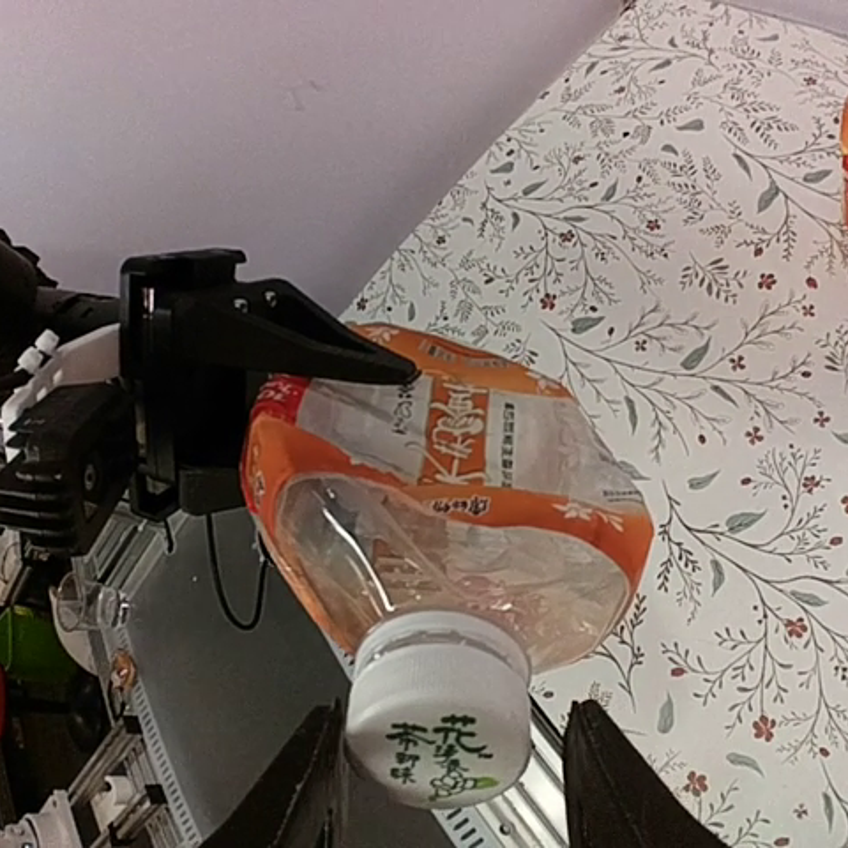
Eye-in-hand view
Toward the large bottle at (453, 522) in the image: is the white cap at (437, 716) moved up or down? -> up
In camera depth, does carrying the large bottle at (453, 522) to the white cap at (437, 716) take it farther from the lens or closer to the lens? -> closer
